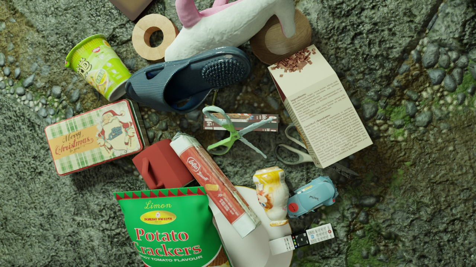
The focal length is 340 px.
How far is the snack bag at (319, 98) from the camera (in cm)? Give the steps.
Endpoints: (293, 54), (345, 157)
Actual span ≈ 21.0 cm
Span in the image = √((345 - 293)² + (157 - 54)²) = 115 px
Depth = focal length · actual span / span in the image = 340 · 21.0 / 115 = 62.1 cm
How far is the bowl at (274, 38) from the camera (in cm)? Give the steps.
Endpoints: (252, 50), (309, 22)
Actual span ≈ 12.2 cm
Span in the image = √((309 - 252)² + (50 - 22)²) = 64 px
Depth = focal length · actual span / span in the image = 340 · 12.2 / 64 = 64.8 cm
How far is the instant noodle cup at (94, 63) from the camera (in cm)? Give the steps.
Endpoints: (71, 49), (125, 93)
Actual span ≈ 14.1 cm
Span in the image = √((125 - 71)² + (93 - 49)²) = 70 px
Depth = focal length · actual span / span in the image = 340 · 14.1 / 70 = 68.5 cm
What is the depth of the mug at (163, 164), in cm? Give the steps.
Endpoints: (153, 143), (180, 187)
Actual span ≈ 9.9 cm
Span in the image = √((180 - 153)² + (187 - 143)²) = 52 px
Depth = focal length · actual span / span in the image = 340 · 9.9 / 52 = 64.7 cm
